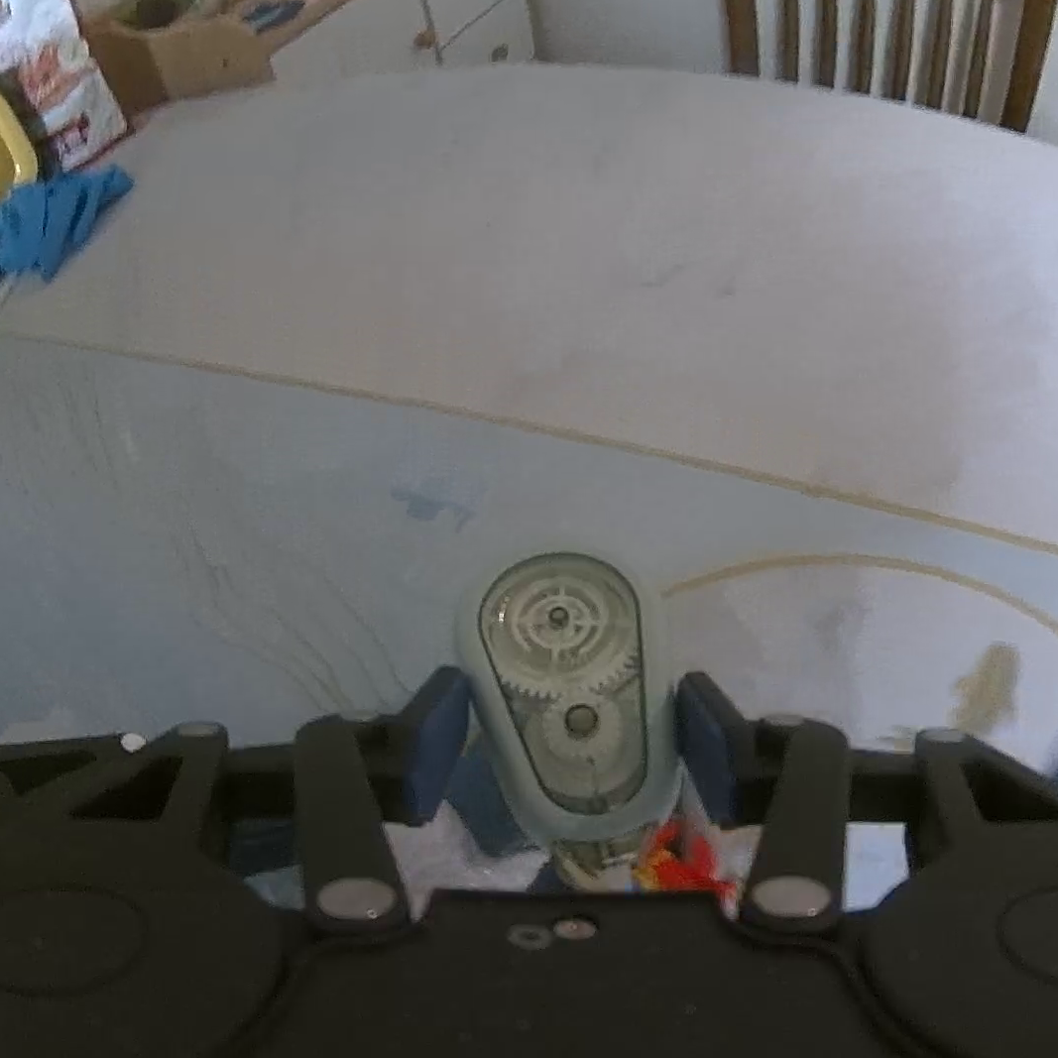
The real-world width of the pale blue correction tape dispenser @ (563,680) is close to 3 cm.
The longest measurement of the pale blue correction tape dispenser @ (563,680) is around 6 cm.
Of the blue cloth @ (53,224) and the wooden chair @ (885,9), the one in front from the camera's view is the blue cloth.
